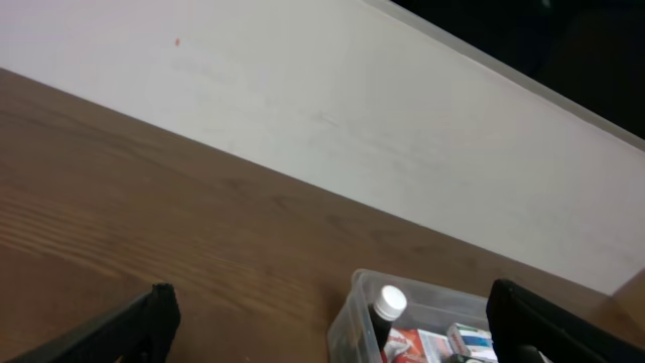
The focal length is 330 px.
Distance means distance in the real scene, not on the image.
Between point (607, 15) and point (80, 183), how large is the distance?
0.936 m

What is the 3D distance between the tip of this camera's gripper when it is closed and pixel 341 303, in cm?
39.2

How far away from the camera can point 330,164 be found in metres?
0.685

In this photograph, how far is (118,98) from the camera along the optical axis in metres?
0.603

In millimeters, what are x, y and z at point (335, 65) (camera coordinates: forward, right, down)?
(587, 18, -211)

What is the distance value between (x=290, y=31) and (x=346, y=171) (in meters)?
0.291

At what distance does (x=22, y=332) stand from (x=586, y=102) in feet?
3.131

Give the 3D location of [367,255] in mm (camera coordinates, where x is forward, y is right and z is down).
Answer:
(584, 76, 130)

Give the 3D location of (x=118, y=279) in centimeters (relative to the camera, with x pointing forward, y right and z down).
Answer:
(34.9, -22.2, 10.5)

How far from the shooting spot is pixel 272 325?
386mm

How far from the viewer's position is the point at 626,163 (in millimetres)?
722

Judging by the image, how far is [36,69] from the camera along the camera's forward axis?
1.884ft

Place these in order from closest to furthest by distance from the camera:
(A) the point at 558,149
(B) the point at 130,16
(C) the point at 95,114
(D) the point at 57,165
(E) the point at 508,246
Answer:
1. (D) the point at 57,165
2. (B) the point at 130,16
3. (C) the point at 95,114
4. (A) the point at 558,149
5. (E) the point at 508,246

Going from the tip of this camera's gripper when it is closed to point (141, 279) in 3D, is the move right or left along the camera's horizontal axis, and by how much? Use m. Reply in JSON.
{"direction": "left", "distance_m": 0.203}

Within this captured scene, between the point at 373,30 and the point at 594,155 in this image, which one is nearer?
the point at 373,30

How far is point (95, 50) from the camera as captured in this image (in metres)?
0.562

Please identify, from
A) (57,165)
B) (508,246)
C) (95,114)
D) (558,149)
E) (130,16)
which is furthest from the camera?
(508,246)

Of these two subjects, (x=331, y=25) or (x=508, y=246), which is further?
(x=508, y=246)

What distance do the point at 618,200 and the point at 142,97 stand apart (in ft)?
3.509

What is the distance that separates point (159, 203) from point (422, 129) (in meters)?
0.490

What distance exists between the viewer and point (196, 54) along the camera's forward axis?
57.1 centimetres

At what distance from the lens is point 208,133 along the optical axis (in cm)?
64.3

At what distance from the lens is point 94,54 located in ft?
1.853

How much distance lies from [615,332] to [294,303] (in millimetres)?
803

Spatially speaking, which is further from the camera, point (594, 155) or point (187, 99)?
point (594, 155)

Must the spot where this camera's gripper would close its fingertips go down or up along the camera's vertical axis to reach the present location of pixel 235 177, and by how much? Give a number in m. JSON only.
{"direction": "up", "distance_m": 0.042}

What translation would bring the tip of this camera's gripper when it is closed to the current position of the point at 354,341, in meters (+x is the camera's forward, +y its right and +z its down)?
(0.243, 0.031, 0.131)
